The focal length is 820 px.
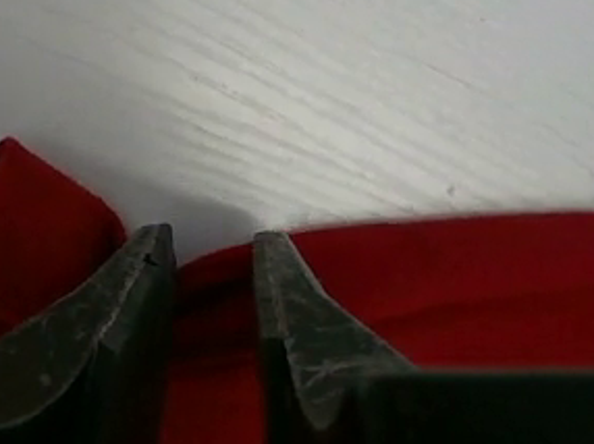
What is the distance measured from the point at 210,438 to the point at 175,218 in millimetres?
43

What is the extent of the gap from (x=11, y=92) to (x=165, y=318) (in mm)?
49

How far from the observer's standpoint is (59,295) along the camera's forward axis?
0.472 ft

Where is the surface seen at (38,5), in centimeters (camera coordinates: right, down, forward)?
(-4.6, -3.8, 13.9)

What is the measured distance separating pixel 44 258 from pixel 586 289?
11.1cm

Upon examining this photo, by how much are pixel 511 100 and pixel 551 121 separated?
0.010 m

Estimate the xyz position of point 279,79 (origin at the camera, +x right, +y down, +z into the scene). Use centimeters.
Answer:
(-0.3, -2.7, 15.3)

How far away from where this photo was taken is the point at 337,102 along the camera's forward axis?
15.7 cm

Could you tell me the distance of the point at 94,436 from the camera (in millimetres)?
90

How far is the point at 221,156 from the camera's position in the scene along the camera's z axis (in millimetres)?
153

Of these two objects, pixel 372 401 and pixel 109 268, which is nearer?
pixel 372 401

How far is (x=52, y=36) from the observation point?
5.54 inches

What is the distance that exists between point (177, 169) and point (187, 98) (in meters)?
0.013

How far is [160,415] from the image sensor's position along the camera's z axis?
0.151 metres

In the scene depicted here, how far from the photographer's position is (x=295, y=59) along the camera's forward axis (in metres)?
0.153

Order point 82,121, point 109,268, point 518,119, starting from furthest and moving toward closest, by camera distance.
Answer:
point 518,119 → point 82,121 → point 109,268

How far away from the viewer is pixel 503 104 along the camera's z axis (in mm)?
166

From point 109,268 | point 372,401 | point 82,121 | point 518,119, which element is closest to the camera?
point 372,401

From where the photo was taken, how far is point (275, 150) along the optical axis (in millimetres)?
155

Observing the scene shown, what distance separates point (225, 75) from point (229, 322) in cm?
4.7

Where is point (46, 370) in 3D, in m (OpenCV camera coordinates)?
(-0.026, 0.015, 0.083)

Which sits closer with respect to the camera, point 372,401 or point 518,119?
point 372,401
